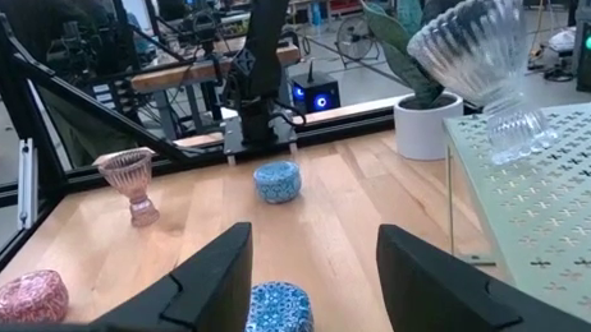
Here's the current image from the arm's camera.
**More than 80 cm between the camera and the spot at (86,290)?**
nope

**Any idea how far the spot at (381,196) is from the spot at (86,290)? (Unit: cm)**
36 cm

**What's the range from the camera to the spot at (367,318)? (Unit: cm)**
34 cm

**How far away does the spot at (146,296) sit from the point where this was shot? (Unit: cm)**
7 cm

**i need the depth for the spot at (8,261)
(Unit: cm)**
53 cm

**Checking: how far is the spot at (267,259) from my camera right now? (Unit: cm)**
43 cm

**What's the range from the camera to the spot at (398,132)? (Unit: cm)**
62 cm

